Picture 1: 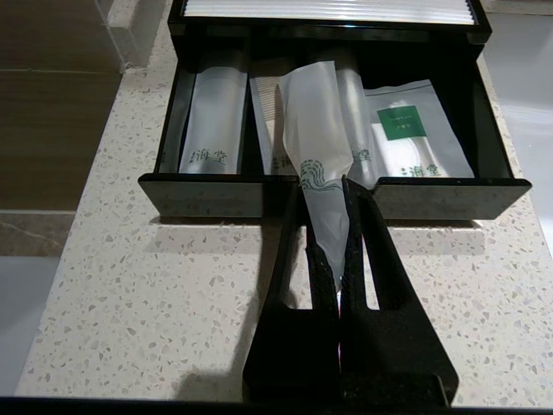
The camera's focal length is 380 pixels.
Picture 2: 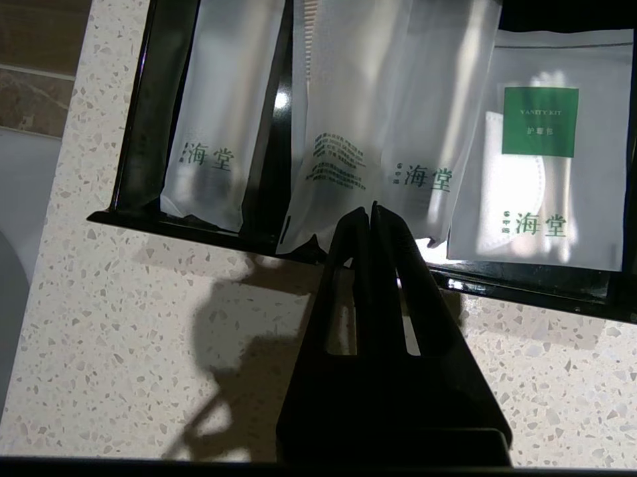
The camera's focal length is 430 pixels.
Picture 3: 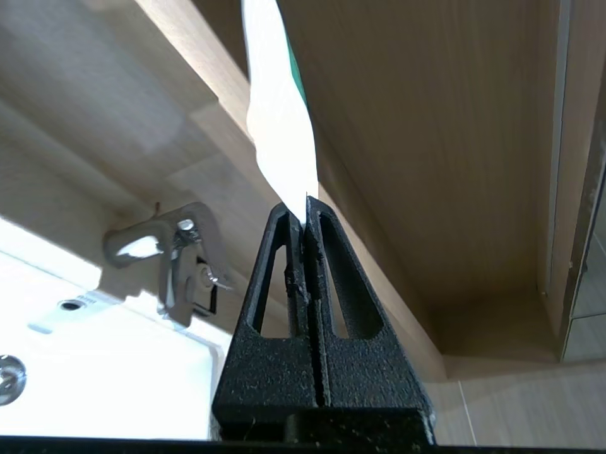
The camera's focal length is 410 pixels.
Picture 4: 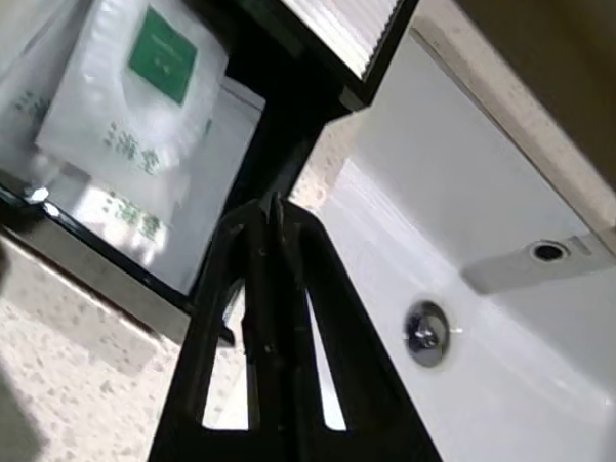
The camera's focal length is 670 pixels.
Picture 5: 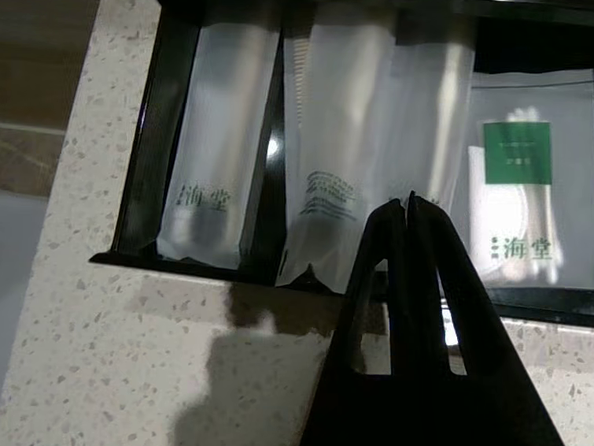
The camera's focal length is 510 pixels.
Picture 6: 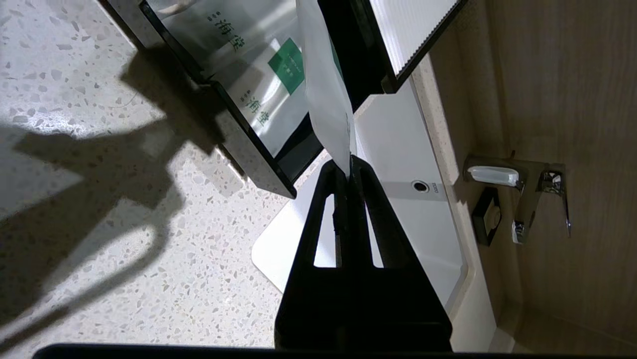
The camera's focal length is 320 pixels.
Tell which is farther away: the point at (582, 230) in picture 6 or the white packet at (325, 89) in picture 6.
the point at (582, 230) in picture 6
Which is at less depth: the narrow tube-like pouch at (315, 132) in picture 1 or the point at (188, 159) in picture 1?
the narrow tube-like pouch at (315, 132) in picture 1
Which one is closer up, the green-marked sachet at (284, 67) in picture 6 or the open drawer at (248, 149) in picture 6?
the open drawer
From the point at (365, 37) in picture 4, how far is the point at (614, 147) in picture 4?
32.9 cm
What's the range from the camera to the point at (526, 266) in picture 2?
17.5 cm
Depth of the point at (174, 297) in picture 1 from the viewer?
22.5 cm
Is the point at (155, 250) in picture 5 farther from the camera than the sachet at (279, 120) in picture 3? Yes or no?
yes
